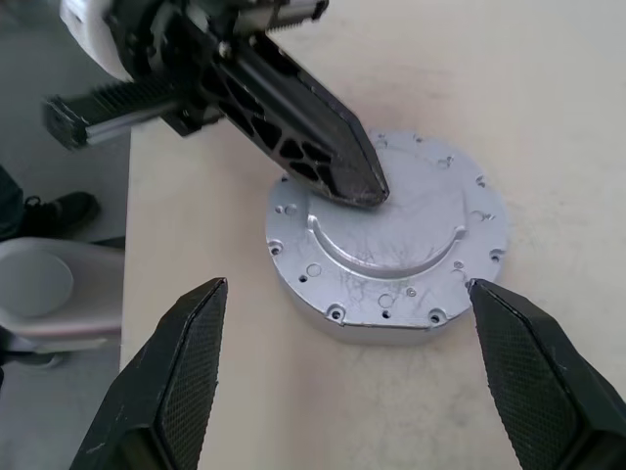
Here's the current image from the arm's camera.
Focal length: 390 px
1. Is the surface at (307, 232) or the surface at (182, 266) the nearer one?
the surface at (307, 232)
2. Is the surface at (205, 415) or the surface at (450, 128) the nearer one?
the surface at (205, 415)
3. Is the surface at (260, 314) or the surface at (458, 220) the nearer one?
the surface at (458, 220)
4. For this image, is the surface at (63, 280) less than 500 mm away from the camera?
yep
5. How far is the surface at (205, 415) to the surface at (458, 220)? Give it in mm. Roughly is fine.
104 mm
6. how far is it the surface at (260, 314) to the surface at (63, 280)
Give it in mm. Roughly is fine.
247 mm
